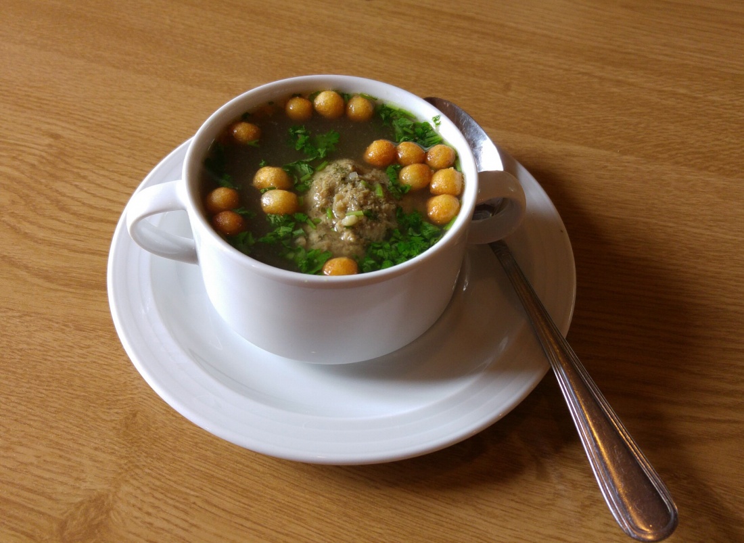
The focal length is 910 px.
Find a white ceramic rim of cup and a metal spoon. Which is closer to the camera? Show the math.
White ceramic rim of cup: pixel (314, 86), depth ≈ 35.2 cm
Metal spoon: pixel (581, 392), depth ≈ 30.8 cm
Compare the depths: 30.8 < 35.2
Answer: metal spoon
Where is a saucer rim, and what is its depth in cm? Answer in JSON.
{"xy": [285, 449], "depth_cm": 29.3}
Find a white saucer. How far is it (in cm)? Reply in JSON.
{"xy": [357, 391], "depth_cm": 31.7}
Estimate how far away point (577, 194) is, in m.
0.410
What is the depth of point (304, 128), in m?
0.351
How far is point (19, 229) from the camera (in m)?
0.376
